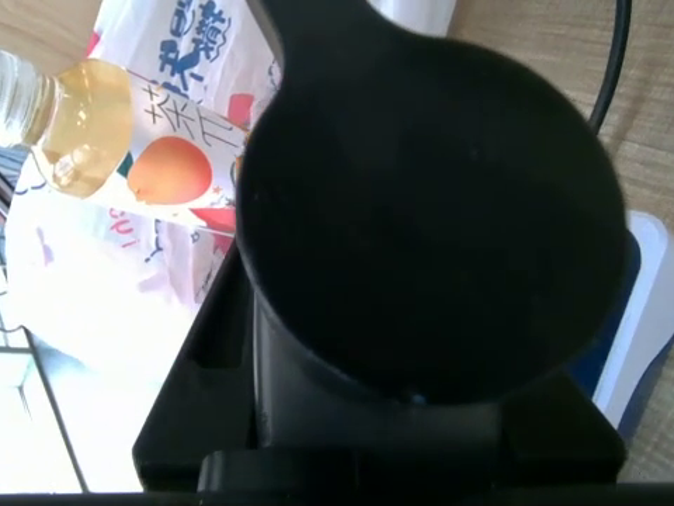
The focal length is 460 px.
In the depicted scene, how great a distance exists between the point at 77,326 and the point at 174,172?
136 mm

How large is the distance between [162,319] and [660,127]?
0.30m

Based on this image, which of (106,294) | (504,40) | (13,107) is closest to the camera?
(13,107)

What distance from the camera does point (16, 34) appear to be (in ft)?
1.90

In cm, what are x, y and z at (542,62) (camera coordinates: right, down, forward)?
(9.8, -9.1, 22.7)

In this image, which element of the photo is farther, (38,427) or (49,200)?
(38,427)

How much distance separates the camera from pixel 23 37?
1.921 feet

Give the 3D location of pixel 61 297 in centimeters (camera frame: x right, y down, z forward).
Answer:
(-17.9, 2.9, 28.3)

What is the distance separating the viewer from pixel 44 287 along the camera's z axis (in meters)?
0.28

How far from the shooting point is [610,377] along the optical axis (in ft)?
0.45

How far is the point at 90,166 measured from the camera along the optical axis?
20.7 cm

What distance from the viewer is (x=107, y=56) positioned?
26.9 centimetres

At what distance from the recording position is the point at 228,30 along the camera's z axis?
1.026ft

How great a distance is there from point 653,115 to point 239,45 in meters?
0.25

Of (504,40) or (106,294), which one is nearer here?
(504,40)

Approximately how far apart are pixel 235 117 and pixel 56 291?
0.17 metres

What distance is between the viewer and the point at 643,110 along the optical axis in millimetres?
196

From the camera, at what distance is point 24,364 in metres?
2.51

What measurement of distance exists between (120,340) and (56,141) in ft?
0.48

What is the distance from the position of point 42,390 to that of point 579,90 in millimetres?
2853

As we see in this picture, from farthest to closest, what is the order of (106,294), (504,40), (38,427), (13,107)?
(38,427) → (106,294) → (504,40) → (13,107)

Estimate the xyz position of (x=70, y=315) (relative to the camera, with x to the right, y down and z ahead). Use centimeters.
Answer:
(-17.4, 4.1, 28.7)

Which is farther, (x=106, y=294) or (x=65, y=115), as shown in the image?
(x=106, y=294)
